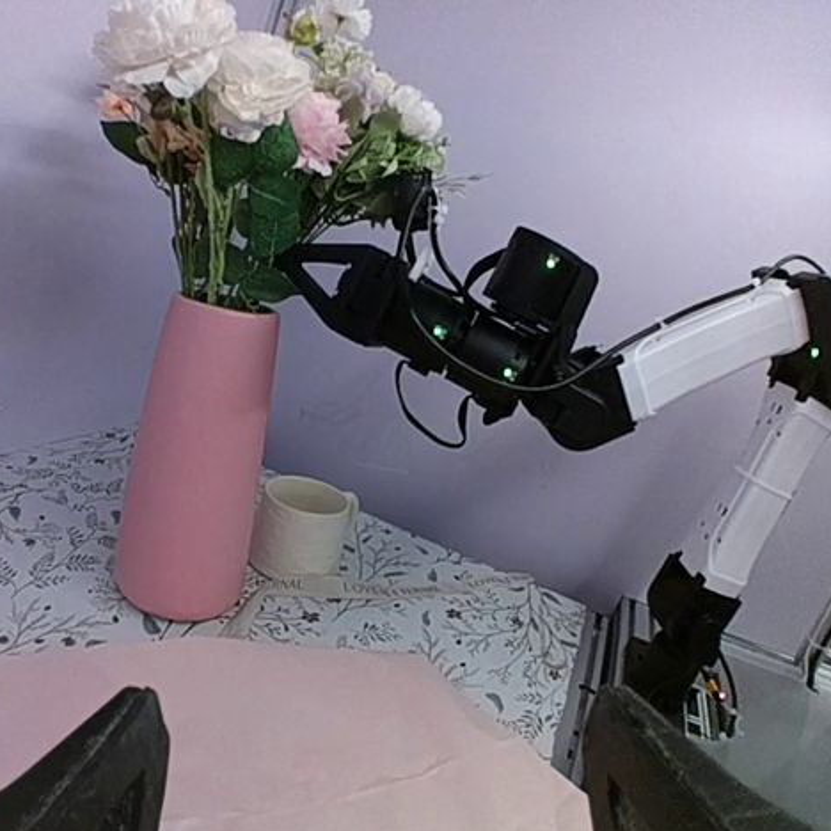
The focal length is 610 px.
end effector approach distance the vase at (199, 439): 33.1 centimetres
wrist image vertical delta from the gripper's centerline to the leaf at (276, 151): Up by 8.7 centimetres
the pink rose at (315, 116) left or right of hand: Left
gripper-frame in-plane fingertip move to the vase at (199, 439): Left by 13.3 centimetres, then down by 11.8 centimetres
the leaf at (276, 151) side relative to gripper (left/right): Left
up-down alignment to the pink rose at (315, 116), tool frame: Up by 11.0 centimetres
